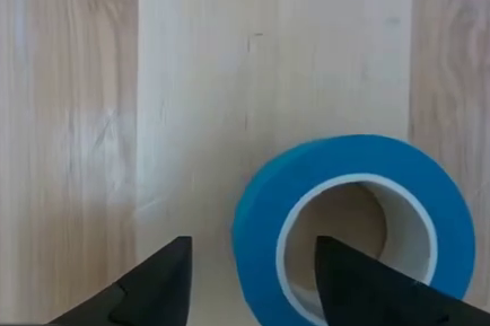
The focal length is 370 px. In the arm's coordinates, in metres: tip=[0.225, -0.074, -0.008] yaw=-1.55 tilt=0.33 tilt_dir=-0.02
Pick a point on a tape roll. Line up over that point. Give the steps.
Tape roll: at (429, 252)
Where the gripper would land: (256, 251)
Error right in the image ≈ 0.044 m
Error up in the image ≈ 0.002 m
Image right, in the arm's axes = (cos(yaw), sin(yaw)) = (cos(-1.55), sin(-1.55)) = (0.021, -1.000)
Image up, in the arm's axes = (-sin(yaw), cos(yaw)) = (1.000, 0.021)
Move = error right · image right + error up · image up = 0.044 · (0.021, -1.000) + 0.002 · (1.000, 0.021) = (0.003, -0.044) m
Goal = tip + move = (0.225, -0.074) + (0.003, -0.044) = (0.228, -0.118) m
Length of the move = √(0.003² + (-0.044)²) = 0.044 m
Lined up before the move (within 0.02 m)? 0.044 ≥ 0.02, so no
